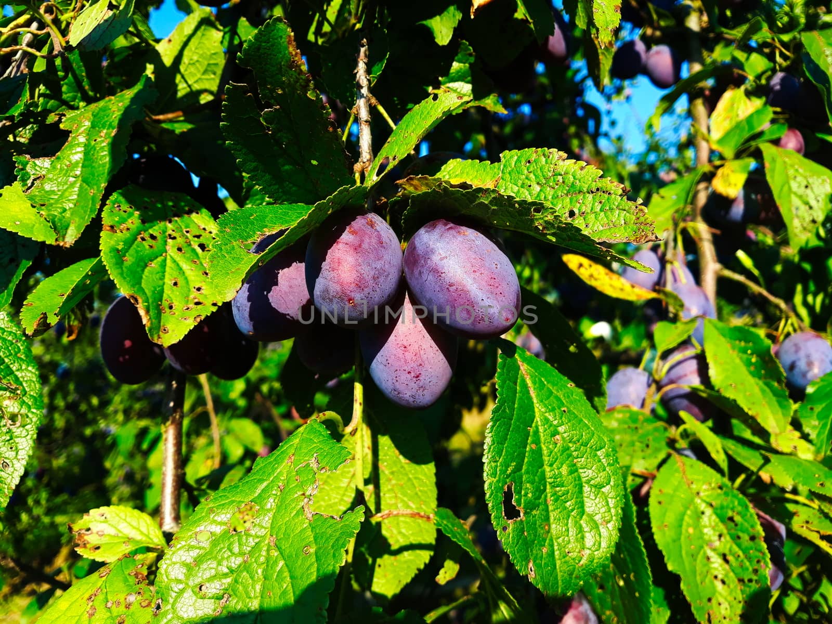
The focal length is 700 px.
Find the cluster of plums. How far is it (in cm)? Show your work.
Position in the image: (381, 299)
Edge pixels: (231, 302), (518, 299)
Span in pixels = √((518 - 231)² + (302 - 299)²) = 287 px
Actual span ≈ 8.5 cm
Depth = focal length × actual span / span in pixels = 700 × 8.5 / 287 = 20.7 cm
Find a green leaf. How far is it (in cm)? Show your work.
Position in the image: (501, 216)
Edge pixels: (396, 199), (640, 266)
Span in pixels = √((640 - 396)² + (266 - 199)²) = 253 px
Actual span ≈ 7.1 cm
Depth = focal length × actual span / span in pixels = 700 × 7.1 / 253 = 19.6 cm
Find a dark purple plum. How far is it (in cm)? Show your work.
Position in the image: (462, 280)
Edge pixels: (416, 232), (509, 328)
Span in pixels = √((509 - 416)² + (328 - 232)²) = 134 px
Actual span ≈ 3.8 cm
Depth = focal length × actual span / span in pixels = 700 × 3.8 / 134 = 19.9 cm
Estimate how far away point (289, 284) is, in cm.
21.7
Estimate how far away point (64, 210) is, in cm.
21.8
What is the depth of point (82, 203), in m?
0.220
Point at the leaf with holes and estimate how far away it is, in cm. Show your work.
Position in the image: (550, 477)
Edge pixels: (525, 352), (572, 593)
Span in pixels = √((572 - 525)² + (593 - 352)²) = 246 px
Actual span ≈ 7.8 cm
Depth = focal length × actual span / span in pixels = 700 × 7.8 / 246 = 22.2 cm
